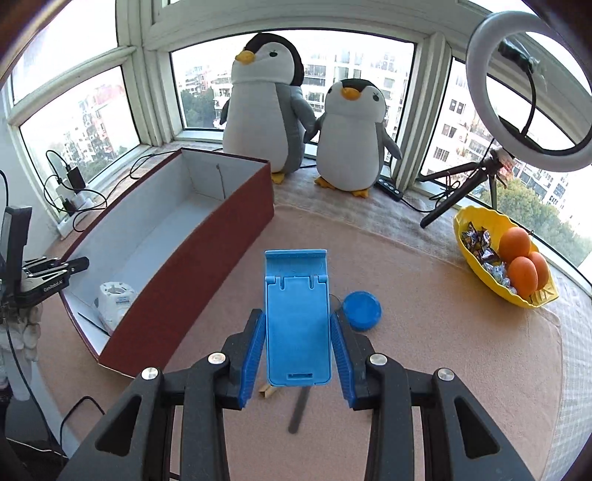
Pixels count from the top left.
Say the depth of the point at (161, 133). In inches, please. Roughly 22.1 inches
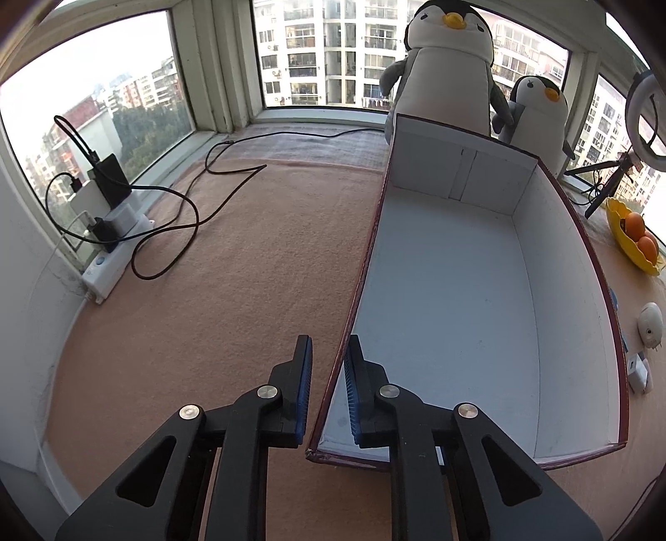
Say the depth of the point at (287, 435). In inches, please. Roughly 2.6 inches
